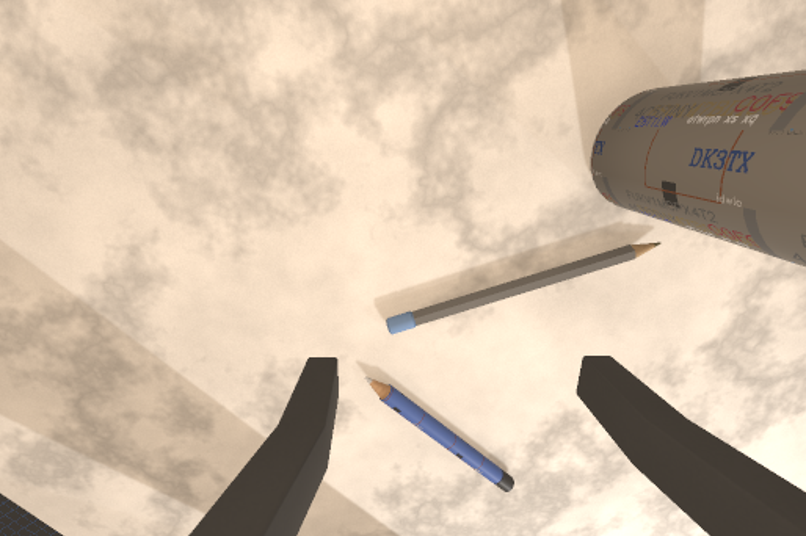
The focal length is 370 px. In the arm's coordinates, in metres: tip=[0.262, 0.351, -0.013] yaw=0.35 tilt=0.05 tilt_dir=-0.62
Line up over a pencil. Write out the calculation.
Pencil: at (516, 287)
Going straight down, the gripper lands at: (421, 273)
Gap right in the image ≈ 0.047 m
Gap up in the image ≈ -0.005 m
Image right, in the arm's axes = (cos(yaw), sin(yaw)) = (cos(0.35), sin(0.35)) = (0.939, 0.343)
Image up, in the arm's axes = (-sin(yaw), cos(yaw)) = (-0.343, 0.939)
Move = gap right · image right + gap up · image up = 0.047 · (0.939, 0.343) + (-0.005) · (-0.343, 0.939) = (0.046, 0.011) m
Target = tip + move = (0.262, 0.351) + (0.046, 0.011) = (0.308, 0.362) m
Length of the move = √(0.046² + 0.011²) = 0.047 m
Lined up before moving (within 0.02 m)? 0.047 ≥ 0.02, so no
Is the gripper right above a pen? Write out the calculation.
Pen: at (441, 434)
Going straight down, the gripper lands at: (421, 273)
Gap right in the image ≈ 0.014 m
Gap up in the image ≈ -0.096 m
Image right, in the arm's axes = (cos(yaw), sin(yaw)) = (cos(0.35), sin(0.35)) = (0.939, 0.343)
Image up, in the arm's axes = (-sin(yaw), cos(yaw)) = (-0.343, 0.939)
Move = gap right · image right + gap up · image up = 0.014 · (0.939, 0.343) + (-0.096) · (-0.343, 0.939) = (0.046, -0.085) m
Target = tip + move = (0.262, 0.351) + (0.046, -0.085) = (0.308, 0.266) m
Length of the move = √(0.046² + (-0.085)²) = 0.097 m
Lined up (within 0.02 m)? 0.097 ≥ 0.02, so no
